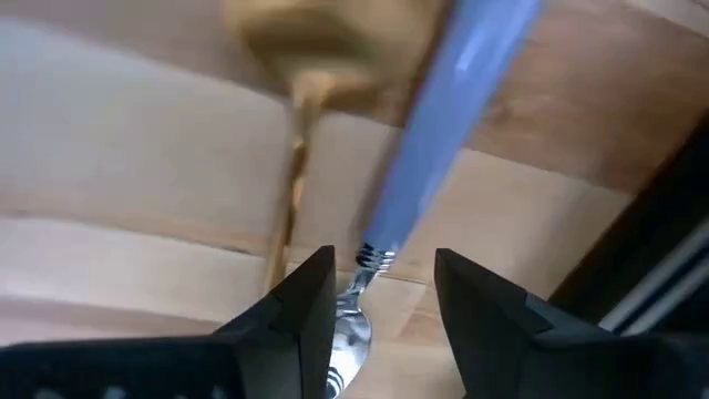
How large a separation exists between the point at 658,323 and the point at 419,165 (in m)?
0.113

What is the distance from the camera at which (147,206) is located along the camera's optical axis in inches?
4.20

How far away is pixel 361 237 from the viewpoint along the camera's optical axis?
12.1cm

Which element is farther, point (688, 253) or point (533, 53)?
point (688, 253)

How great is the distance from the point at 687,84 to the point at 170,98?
0.139 meters

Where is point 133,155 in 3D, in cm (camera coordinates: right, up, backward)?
(-6.2, 1.2, -9.7)

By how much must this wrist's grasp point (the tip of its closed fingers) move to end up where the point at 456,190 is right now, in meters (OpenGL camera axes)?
(0.020, 0.021, -0.004)

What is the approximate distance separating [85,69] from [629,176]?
0.158 meters

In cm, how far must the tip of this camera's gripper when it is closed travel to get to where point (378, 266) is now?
1.6

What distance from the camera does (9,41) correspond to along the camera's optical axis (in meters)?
0.079

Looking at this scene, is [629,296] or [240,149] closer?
[240,149]

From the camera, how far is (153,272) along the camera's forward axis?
0.121m

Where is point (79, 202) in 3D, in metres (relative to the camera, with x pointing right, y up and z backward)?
(-0.083, -0.001, -0.104)

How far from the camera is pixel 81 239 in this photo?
0.111 meters

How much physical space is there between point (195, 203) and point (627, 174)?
5.38 inches

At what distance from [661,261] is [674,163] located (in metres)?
0.032

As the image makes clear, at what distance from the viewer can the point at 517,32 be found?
85 mm

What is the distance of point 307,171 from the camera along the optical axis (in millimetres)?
104

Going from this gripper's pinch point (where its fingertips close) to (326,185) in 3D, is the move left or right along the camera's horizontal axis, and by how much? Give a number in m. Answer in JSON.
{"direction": "left", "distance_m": 0.021}

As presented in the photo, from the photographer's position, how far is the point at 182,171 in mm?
101

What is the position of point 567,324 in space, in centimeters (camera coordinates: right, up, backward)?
(3.6, -2.2, -6.3)

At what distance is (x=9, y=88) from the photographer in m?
0.084

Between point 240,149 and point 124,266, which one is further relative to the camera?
point 124,266

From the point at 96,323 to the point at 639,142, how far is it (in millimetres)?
197

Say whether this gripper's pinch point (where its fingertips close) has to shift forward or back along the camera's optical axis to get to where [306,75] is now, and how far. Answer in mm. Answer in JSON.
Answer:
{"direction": "back", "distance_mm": 20}
